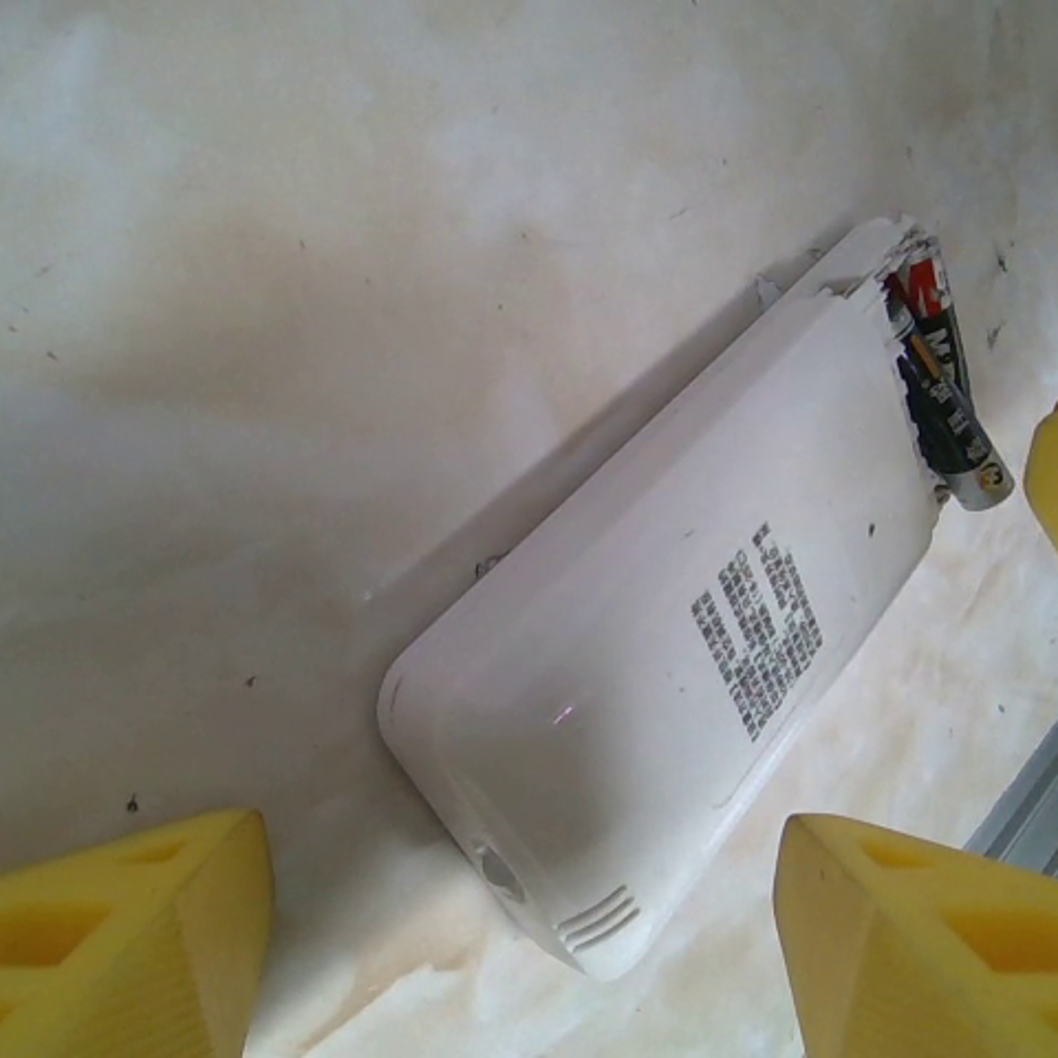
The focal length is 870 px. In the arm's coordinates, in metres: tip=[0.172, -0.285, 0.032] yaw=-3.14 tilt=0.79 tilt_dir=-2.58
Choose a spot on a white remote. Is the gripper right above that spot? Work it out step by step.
White remote: at (686, 640)
Going straight down, the gripper lands at: (498, 839)
Error right in the picture ≈ 0.027 m
Error up in the picture ≈ 0.020 m
Picture right, in the arm's axes = (cos(yaw), sin(yaw)) = (cos(-3.14), sin(-3.14)) = (-1.000, -0.002)
Picture up, in the arm's axes = (-sin(yaw), cos(yaw)) = (0.002, -1.000)
Move = error right * picture right + error up * picture up = 0.027 * (-1.000, -0.002) + 0.020 * (0.002, -1.000) = (-0.027, -0.020) m
Target = tip + move = (0.172, -0.285) + (-0.027, -0.020) = (0.145, -0.305) m
Distance to move = sqrt((-0.027)^2 + (-0.020)^2) = 0.034 m
Lined up (within 0.02 m)? 0.034 >= 0.02, so no
